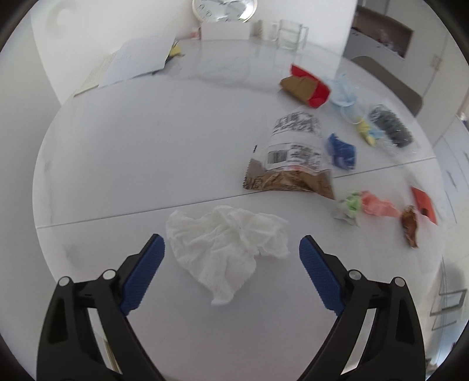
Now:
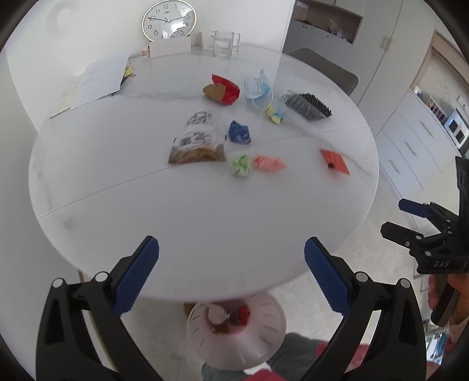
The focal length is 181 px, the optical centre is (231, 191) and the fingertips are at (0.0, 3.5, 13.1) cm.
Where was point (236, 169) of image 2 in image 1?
[349, 213]
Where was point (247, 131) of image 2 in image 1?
[353, 153]
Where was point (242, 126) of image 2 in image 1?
[347, 144]
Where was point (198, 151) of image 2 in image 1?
[293, 175]
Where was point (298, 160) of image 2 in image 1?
[397, 201]
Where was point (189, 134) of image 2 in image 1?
[285, 146]
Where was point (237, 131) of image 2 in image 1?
[342, 151]
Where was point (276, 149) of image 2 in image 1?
[376, 182]
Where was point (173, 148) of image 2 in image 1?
[254, 163]
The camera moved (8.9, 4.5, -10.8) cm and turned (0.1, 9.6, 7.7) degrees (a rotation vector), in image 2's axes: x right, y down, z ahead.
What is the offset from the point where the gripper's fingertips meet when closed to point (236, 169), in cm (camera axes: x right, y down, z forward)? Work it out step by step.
In image 1: (349, 213)
Lens distortion: too large to triangulate
Depth ≈ 28.7 cm
Right of the camera = (x − centre x) × depth / focal length = (236 − 231) × 28.7 / 181 = 0.8 cm
Down from the camera = (y − centre y) × depth / focal length = (169 − 191) × 28.7 / 181 = -3.5 cm
From the fingertips = (right, down, depth) − fingertips = (0.8, -3.5, 28.7) − (0.0, 3.5, 13.1) = (0.8, -7.0, 15.6) cm
Is that point where the fingertips would close? no
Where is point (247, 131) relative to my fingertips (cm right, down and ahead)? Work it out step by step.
In image 1: (353, 153)
Lens distortion: too large to triangulate
Depth ≈ 32.7 cm
Right of the camera ≈ 3.0 cm
Down from the camera ≈ -11.3 cm
From the fingertips = (right, down, depth) − fingertips = (3.0, -11.3, 32.7) − (0.0, 3.5, 13.1) = (3.0, -14.8, 19.6) cm
Is that point where the fingertips would close? no
